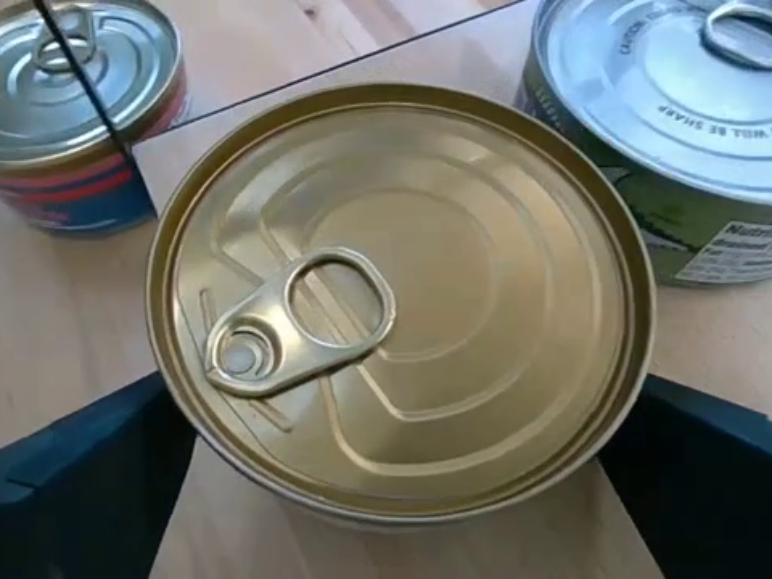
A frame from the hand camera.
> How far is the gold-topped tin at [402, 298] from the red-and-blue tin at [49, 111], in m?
0.136 metres
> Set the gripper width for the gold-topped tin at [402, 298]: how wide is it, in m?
0.082 metres
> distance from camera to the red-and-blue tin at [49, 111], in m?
0.159 metres
